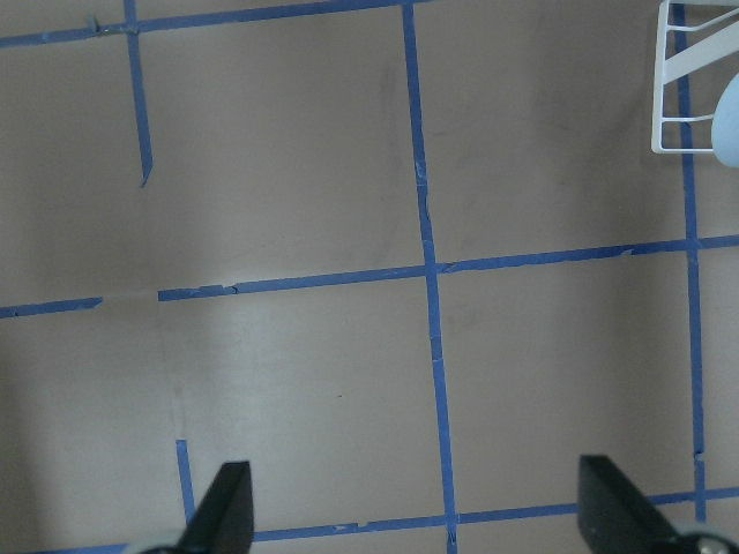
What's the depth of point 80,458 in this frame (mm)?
About 507 mm.
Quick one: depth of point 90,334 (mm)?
About 497 mm.
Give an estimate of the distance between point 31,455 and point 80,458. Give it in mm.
About 47 mm.
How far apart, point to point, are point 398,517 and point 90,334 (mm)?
About 336 mm.
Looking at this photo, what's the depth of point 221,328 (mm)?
About 496 mm.
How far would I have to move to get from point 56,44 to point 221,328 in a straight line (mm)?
About 291 mm.
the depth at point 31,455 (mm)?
About 507 mm.
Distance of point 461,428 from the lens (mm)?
About 502 mm.
